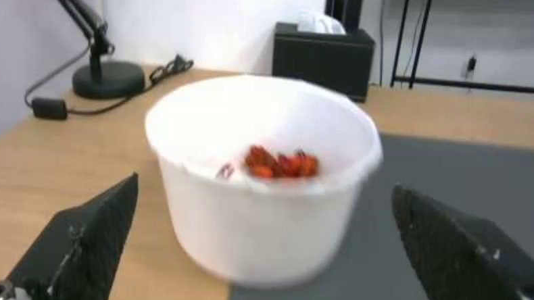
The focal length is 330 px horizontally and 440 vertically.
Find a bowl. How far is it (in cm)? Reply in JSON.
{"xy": [257, 233], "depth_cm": 27.6}
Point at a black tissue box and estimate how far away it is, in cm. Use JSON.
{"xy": [334, 63], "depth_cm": 66.9}
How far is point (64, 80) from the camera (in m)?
0.86
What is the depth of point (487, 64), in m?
2.83
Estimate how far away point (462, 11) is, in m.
2.70
